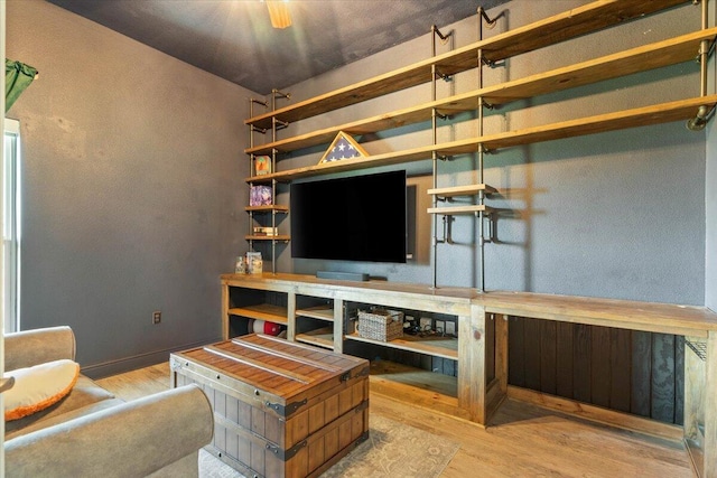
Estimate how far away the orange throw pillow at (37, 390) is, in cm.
134.9
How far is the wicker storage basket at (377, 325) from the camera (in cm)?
254.9
